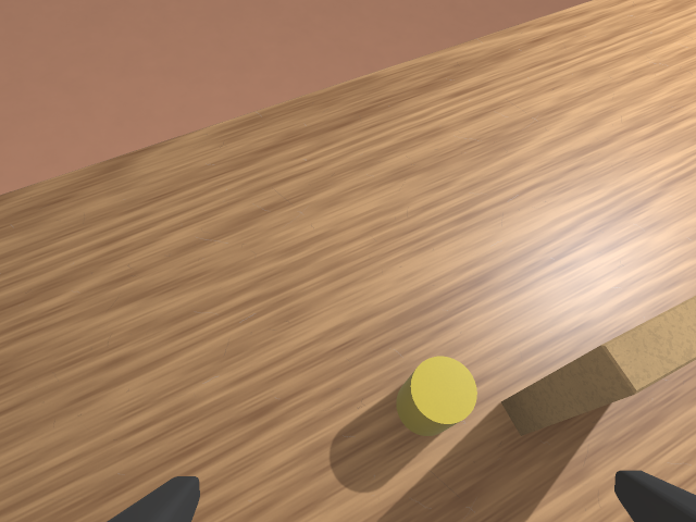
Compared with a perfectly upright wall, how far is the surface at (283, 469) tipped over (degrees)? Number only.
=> 90
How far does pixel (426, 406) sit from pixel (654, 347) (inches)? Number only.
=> 3.6
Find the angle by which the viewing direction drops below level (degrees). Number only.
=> 63
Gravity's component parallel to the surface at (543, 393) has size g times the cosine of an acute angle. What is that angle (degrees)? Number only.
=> 0
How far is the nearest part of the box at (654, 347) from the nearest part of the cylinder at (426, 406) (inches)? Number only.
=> 0.9
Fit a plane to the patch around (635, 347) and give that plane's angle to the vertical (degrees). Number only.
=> 90
